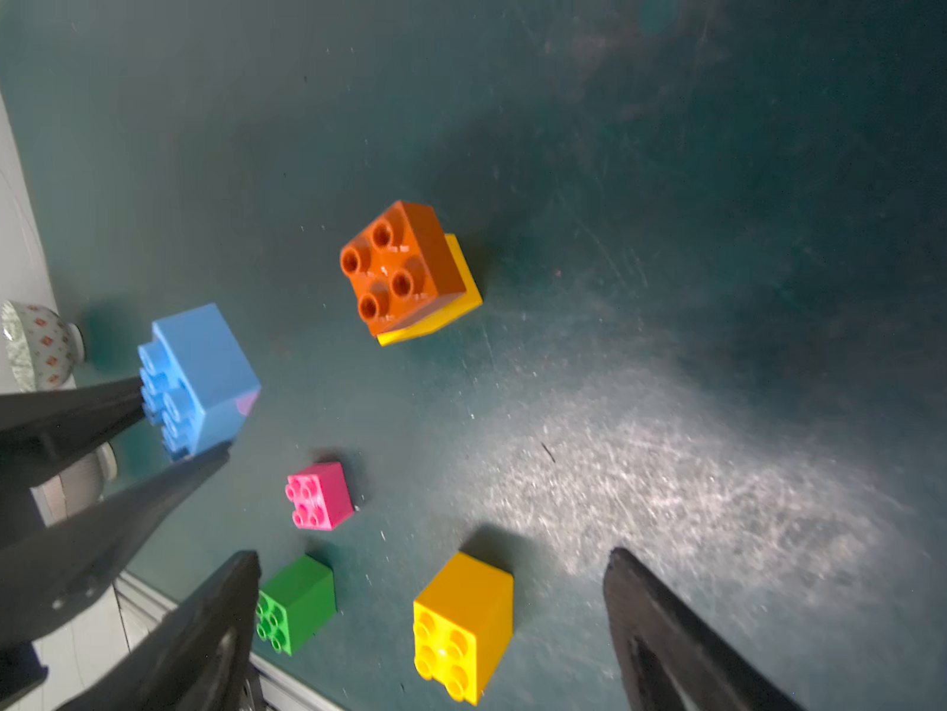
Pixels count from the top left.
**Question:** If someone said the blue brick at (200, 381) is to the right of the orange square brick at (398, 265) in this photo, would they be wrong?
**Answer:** yes

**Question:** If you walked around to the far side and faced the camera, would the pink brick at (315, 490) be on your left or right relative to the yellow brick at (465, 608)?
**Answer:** right

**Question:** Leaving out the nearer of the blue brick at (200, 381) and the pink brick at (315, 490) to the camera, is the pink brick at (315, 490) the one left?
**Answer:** yes

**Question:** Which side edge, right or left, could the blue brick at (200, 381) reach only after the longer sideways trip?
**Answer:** right

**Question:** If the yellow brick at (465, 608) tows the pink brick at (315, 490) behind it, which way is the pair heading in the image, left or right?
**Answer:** right

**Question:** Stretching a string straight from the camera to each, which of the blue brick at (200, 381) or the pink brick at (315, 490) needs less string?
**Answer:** the blue brick

